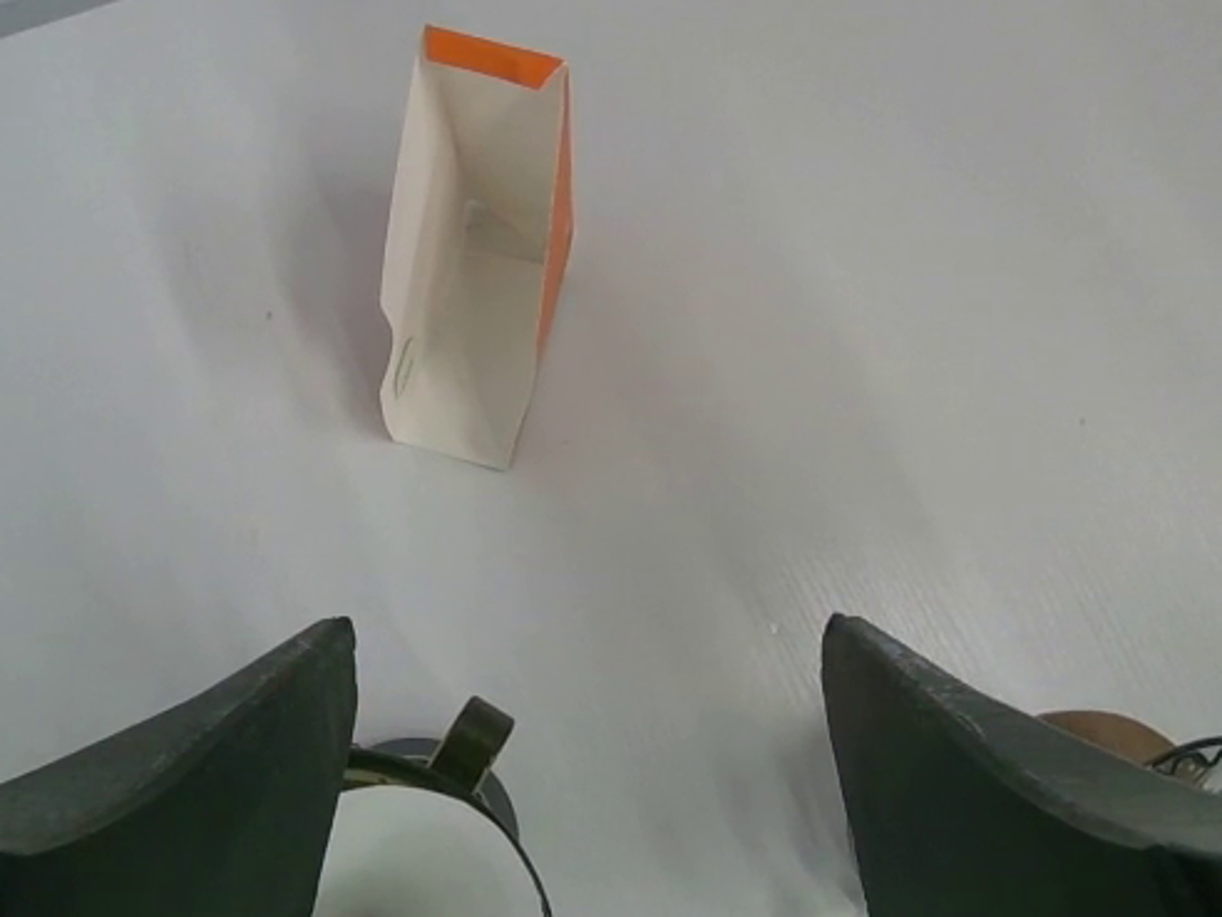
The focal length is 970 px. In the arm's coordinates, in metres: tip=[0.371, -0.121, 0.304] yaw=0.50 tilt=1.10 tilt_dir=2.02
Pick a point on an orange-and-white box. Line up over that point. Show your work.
Orange-and-white box: pixel (483, 214)
Where the gripper would land: (543, 699)
Error right in the image ≈ -0.029 m
Error up in the image ≈ 0.222 m
Image right, in the arm's axes = (cos(yaw), sin(yaw)) = (cos(0.50), sin(0.50)) = (0.878, 0.479)
Image up, in the arm's axes = (-sin(yaw), cos(yaw)) = (-0.479, 0.878)
Move = error right × image right + error up × image up = -0.029 × (0.878, 0.479) + 0.222 × (-0.479, 0.878) = (-0.132, 0.181) m
New position = tip + move = (0.371, -0.121) + (-0.132, 0.181) = (0.239, 0.060) m
Distance to move = √((-0.132)² + 0.181²) = 0.224 m
Lined up before moving (within 0.02 m)? 0.224 ≥ 0.02, so no
